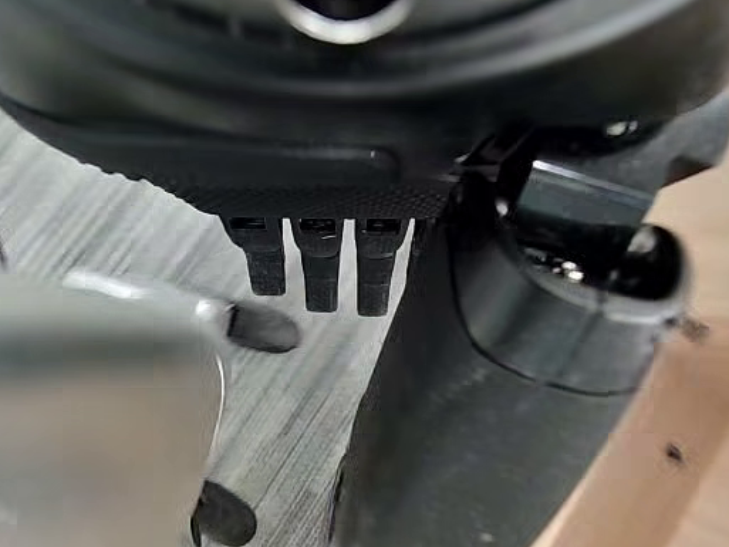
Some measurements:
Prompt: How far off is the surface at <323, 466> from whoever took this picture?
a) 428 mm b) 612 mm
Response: b)

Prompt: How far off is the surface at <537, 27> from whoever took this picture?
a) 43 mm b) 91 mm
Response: a)

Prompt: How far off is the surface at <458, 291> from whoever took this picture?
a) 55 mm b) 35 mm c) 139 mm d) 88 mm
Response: a)

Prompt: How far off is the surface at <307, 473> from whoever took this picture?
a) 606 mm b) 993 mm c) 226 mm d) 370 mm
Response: a)

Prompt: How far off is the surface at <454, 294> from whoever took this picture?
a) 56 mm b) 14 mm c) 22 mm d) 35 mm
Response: a)

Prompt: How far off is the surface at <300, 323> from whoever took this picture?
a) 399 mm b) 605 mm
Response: b)

